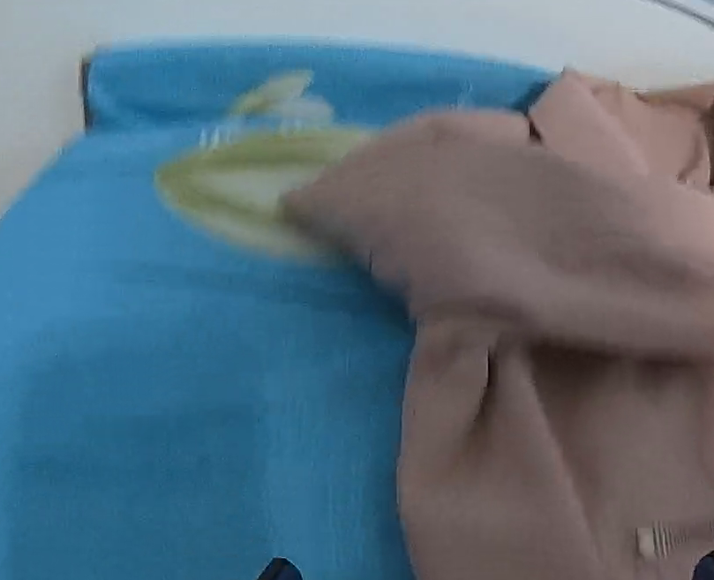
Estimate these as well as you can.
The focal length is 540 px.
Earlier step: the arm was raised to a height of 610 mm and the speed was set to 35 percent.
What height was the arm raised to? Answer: The arm was raised to 610 mm.
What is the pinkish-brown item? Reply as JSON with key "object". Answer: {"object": "garment"}
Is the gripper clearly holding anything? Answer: No, nothing is clearly held between its dark tips.
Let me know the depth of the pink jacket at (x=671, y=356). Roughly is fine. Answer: Roughly 0.17 m.
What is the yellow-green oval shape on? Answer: On the blue fabric
